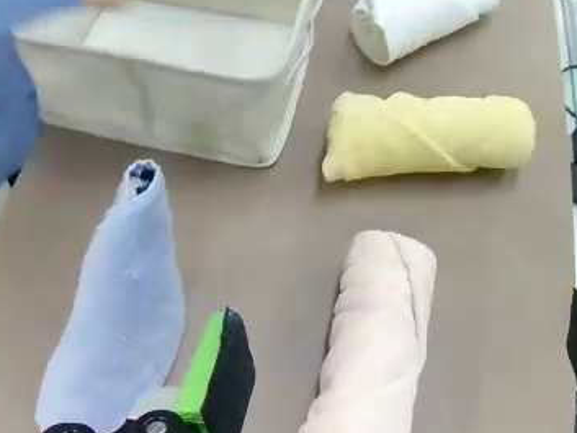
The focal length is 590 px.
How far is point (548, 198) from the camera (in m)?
0.641
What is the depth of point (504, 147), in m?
0.598
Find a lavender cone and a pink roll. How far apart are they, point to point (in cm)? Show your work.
Lavender cone: pixel (118, 309), depth ≈ 40.2 cm
Pink roll: pixel (375, 357), depth ≈ 44.4 cm
Gap across the image ≈ 19.5 cm
Depth gap = 44.4 − 40.2 = 4.2 cm
Total distance = √(gap across the image² + depth gap²) = √(19.5² + 4.2²) = 19.9 cm
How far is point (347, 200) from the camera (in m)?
0.603
